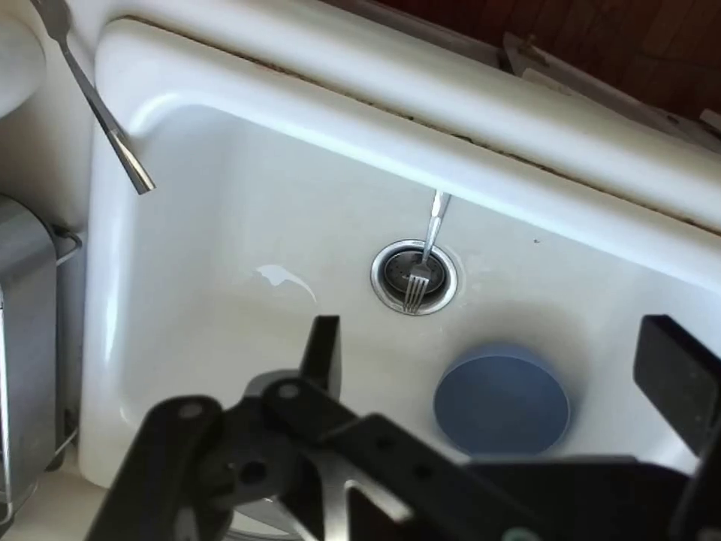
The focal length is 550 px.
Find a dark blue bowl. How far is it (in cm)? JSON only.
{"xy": [503, 409], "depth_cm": 74.4}
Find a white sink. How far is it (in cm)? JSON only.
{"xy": [426, 155], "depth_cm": 43.0}
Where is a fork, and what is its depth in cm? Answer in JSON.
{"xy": [99, 104], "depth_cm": 44.8}
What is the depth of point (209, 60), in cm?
42.4
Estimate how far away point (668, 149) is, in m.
0.417
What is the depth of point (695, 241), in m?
0.427
